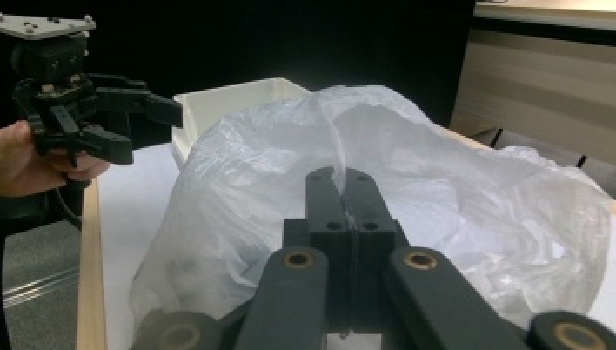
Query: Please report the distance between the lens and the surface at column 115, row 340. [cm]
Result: The camera is 30.7 centimetres from the surface at column 115, row 340.
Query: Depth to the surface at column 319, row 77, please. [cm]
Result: About 122.6 centimetres.
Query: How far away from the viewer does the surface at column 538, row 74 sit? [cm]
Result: About 144.3 centimetres.
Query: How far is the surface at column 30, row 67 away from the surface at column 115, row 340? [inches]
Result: The distance is about 9.2 inches.
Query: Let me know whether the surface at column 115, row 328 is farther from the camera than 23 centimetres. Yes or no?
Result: Yes
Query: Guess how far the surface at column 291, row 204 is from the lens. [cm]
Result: Roughly 14.3 centimetres from the viewpoint.
